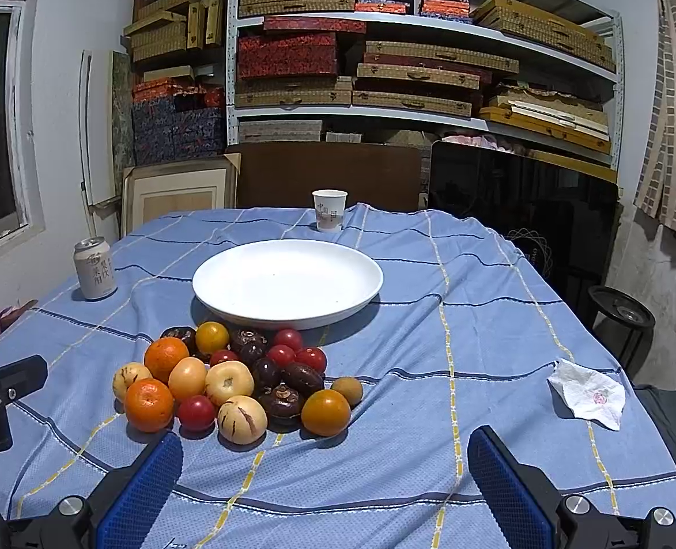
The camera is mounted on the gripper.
- Is the spot at pixel column 586, row 203 nearer to the point the photo was taken from than the spot at pixel column 294, row 230?
- no
- Is the spot at pixel column 547, row 305 nearer to the point the photo was taken from than the spot at pixel column 508, row 98?
- yes
- Is the spot at pixel column 408, row 215 nearer to the point the photo was taken from than the spot at pixel column 413, row 41?
- yes
- Please determine how far apart the spot at pixel column 408, row 215 and the spot at pixel column 508, row 98 are.
- 103.5cm
- What is the distance between the camera and the spot at pixel column 161, row 347?
- 30.6cm
- Tell me the distance between the spot at pixel column 294, row 230 and the spot at pixel column 586, row 203.
- 144.1cm
- Work out how far the spot at pixel column 161, row 347 is from the spot at pixel column 413, row 41.
- 184.1cm
